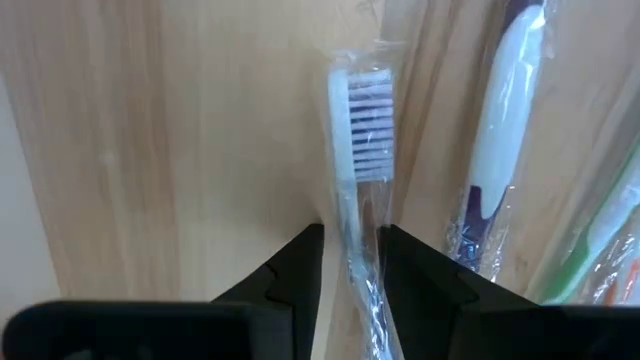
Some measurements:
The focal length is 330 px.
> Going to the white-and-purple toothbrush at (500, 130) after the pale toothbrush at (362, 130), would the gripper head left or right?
right
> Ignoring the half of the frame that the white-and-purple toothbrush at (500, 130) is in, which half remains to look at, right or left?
left
